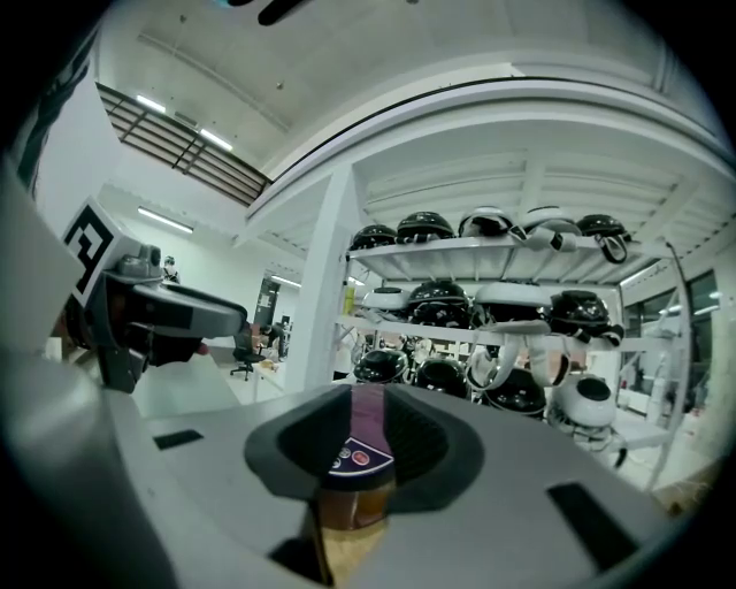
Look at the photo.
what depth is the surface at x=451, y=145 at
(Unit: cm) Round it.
88
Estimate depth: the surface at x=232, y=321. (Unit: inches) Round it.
5
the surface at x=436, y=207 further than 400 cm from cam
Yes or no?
No.
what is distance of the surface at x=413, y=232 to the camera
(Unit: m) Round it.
0.83
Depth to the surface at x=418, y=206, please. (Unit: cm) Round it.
189
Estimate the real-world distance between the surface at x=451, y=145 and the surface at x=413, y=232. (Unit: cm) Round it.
76
